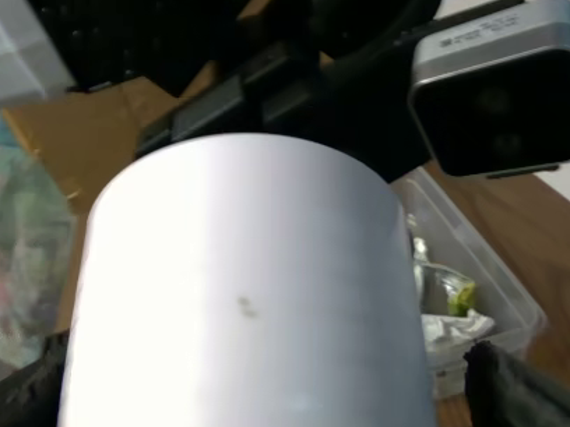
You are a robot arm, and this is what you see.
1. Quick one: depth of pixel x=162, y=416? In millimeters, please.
64 millimeters
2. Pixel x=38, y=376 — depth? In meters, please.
0.078 meters
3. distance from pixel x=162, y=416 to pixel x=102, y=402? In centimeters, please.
1.2 centimeters
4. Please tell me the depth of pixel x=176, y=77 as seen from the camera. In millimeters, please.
194 millimeters
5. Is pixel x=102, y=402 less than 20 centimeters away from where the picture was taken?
yes
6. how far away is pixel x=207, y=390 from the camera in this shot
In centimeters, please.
6.5 centimeters
